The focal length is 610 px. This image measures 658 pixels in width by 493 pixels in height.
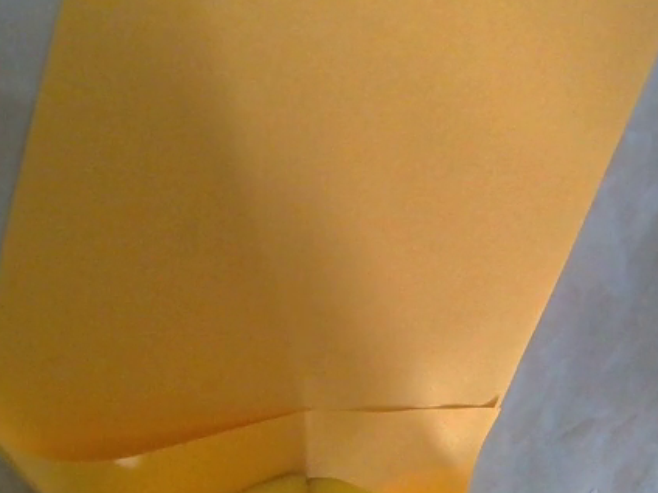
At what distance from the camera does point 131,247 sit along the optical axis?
6.1cm

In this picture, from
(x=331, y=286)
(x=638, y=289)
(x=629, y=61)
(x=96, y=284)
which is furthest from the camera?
(x=638, y=289)

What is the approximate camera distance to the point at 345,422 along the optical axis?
0.09m

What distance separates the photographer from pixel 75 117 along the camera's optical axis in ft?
0.18

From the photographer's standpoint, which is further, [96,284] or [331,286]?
[331,286]

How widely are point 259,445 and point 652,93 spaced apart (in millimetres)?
110

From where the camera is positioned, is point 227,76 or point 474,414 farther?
point 474,414

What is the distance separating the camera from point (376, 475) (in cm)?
10.2

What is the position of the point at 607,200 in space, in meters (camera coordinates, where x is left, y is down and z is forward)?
(-0.060, -0.010, 0.134)

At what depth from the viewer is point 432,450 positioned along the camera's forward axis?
0.369 ft

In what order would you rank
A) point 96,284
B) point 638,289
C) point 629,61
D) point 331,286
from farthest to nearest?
point 638,289 > point 629,61 > point 331,286 > point 96,284

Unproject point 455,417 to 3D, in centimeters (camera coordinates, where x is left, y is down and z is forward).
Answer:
(-2.4, 3.3, 11.5)

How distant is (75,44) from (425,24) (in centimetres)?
4.5

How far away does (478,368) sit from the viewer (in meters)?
0.12

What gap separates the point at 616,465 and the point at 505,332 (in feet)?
0.39

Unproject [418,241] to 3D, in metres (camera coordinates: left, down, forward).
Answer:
(-0.013, -0.001, 0.092)

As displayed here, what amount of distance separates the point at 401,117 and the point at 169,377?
0.145 feet

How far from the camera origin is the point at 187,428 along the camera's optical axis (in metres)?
0.07

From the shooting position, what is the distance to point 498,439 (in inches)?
5.32

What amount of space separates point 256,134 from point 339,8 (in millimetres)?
17

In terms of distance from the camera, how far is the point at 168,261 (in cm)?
6.4

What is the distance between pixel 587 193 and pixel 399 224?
0.182 feet

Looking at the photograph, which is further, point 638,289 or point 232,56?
point 638,289
